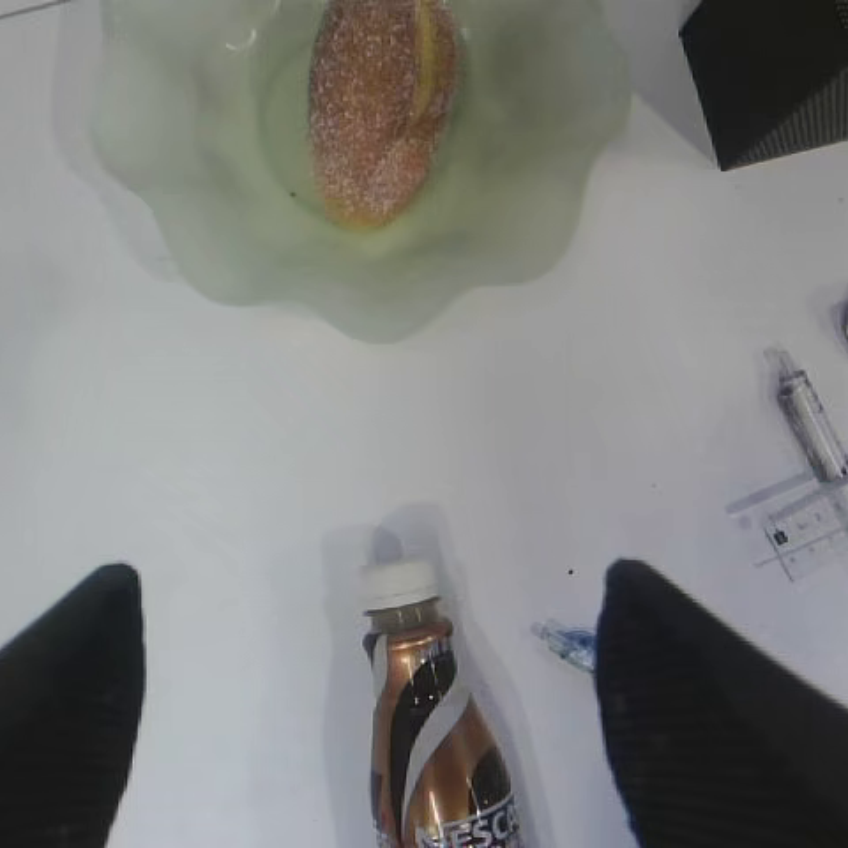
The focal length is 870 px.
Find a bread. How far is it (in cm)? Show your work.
Position in the image: (382, 69)
Endpoints: (310, 113), (449, 113)
Span in pixels = 449 − 310 = 139 px
Real span ≈ 5.7 cm
Depth = focal length × real span / span in pixels = 870 × 5.7 / 139 = 35.7 cm
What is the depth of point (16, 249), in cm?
40.2
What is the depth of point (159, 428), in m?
0.395
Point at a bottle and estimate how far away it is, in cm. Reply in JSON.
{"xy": [442, 794], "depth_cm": 32.9}
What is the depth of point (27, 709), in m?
0.084
